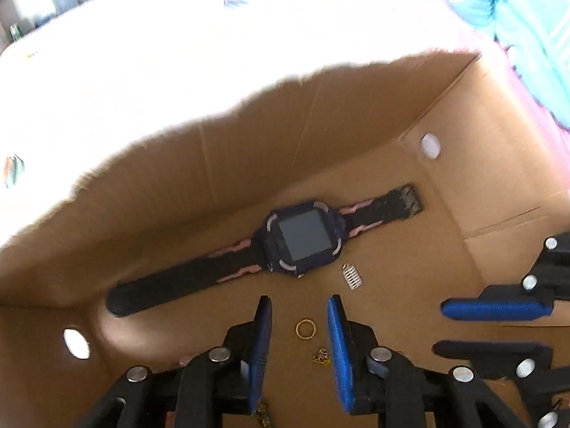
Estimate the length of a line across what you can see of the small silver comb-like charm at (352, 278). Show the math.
Real span ≈ 1.8 cm
Edge pixels: (344, 264), (358, 288)
Span in pixels = √((358 − 344)² + (288 − 264)²) = 28 px
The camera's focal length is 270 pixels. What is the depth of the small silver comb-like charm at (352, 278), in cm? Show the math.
Distance = focal length × real span / span in pixels = 270 × 1.8 / 28 = 17.4 cm
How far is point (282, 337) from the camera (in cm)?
15.4
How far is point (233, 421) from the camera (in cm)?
13.4
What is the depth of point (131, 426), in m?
0.043
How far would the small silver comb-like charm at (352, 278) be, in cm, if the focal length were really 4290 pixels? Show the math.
Distance = focal length × real span / span in pixels = 4290 × 1.8 / 28 = 275.8 cm
